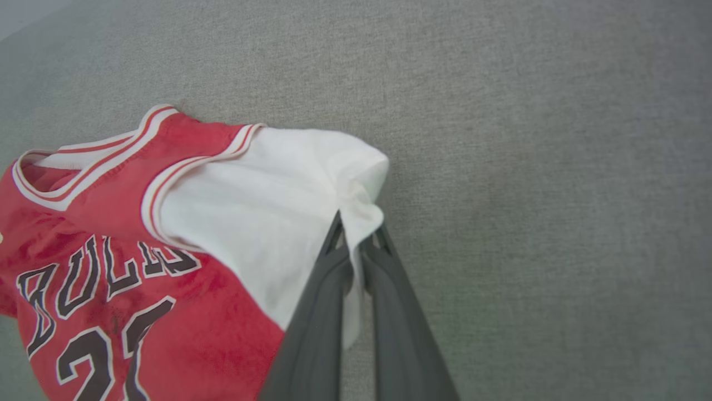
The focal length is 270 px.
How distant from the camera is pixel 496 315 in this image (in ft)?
0.443

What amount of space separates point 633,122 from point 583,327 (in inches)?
4.19

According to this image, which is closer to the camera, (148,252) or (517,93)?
(517,93)

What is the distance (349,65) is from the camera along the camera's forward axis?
174 millimetres

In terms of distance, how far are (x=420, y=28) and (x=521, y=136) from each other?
9.1 centimetres

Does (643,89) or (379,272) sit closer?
(379,272)

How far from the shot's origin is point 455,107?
0.504ft

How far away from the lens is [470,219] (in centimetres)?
14.3

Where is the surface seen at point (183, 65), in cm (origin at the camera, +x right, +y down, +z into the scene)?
(-13.7, -10.6, 21.3)

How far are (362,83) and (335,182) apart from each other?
8.4cm

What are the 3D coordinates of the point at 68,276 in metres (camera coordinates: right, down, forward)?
(-0.202, 0.056, 0.182)

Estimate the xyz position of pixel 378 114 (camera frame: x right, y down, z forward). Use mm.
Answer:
(14, -50, 163)

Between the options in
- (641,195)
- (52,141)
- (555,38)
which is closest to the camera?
(641,195)

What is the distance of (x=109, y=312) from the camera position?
0.167m

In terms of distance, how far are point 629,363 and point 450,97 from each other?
0.519 feet

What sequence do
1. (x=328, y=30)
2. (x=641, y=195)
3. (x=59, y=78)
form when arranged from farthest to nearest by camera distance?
(x=59, y=78) → (x=328, y=30) → (x=641, y=195)

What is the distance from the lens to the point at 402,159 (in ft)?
0.510

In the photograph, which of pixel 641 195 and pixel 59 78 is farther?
pixel 59 78

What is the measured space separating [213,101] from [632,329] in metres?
0.279

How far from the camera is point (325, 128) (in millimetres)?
170

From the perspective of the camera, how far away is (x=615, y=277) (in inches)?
4.91

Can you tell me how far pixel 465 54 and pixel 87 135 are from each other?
30.8cm

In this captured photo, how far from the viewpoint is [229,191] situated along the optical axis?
13.3 centimetres
